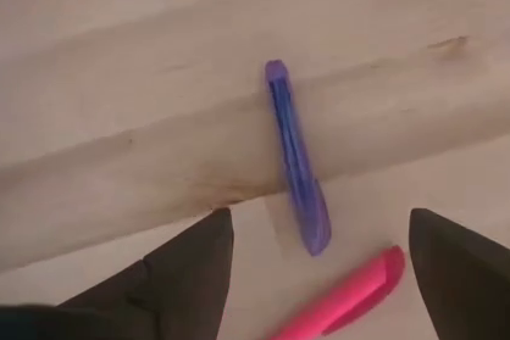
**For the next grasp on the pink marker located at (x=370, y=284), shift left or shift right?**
right

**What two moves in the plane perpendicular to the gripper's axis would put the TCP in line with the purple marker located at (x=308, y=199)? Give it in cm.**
left by 0.1 cm, down by 2.5 cm

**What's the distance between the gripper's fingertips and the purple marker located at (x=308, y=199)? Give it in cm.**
about 7.1 cm

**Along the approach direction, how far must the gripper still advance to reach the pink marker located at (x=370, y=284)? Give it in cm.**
about 5.3 cm

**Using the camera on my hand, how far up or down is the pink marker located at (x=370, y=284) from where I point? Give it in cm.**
down by 6.1 cm

